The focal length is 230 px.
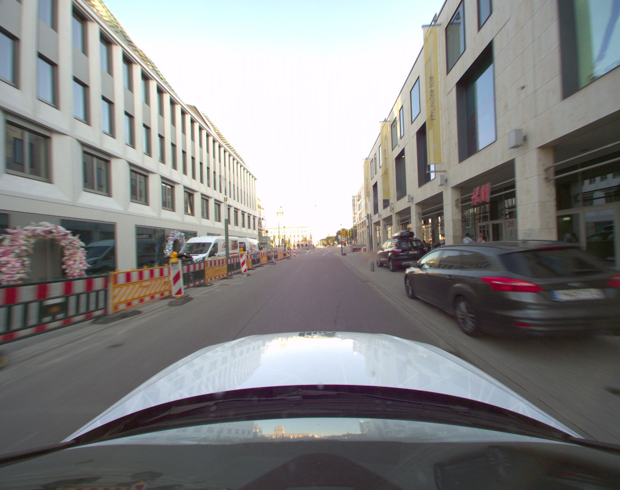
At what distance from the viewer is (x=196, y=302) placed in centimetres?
690

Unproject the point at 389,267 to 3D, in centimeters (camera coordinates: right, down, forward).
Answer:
(404, 127, 1242)

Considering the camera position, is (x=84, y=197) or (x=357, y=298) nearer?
(x=357, y=298)

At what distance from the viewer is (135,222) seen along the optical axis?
44.2ft

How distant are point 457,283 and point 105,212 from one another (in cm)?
1516

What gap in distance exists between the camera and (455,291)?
4012mm

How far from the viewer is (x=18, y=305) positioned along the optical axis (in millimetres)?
3736

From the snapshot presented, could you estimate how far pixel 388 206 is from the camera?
87.3ft

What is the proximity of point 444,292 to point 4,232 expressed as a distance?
1384 cm

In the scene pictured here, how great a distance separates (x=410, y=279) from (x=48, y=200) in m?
13.8

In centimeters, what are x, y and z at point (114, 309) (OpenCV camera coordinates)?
(-475, 154, 551)

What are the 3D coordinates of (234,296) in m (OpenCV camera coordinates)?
(-2.57, 1.69, 7.50)

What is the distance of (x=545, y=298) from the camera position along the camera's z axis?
3.00 meters

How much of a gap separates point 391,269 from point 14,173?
16.0 metres

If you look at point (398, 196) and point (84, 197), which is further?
point (398, 196)

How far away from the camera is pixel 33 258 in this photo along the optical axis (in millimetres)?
8867

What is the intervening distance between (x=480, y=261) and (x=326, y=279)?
743 centimetres

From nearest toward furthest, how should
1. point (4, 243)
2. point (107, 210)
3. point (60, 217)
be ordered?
point (4, 243) → point (60, 217) → point (107, 210)

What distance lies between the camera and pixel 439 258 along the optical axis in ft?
16.1

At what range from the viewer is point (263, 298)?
6.95 metres

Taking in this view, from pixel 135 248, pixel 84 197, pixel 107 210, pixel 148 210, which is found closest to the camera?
pixel 84 197

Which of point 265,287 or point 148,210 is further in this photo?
point 148,210

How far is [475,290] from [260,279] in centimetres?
927
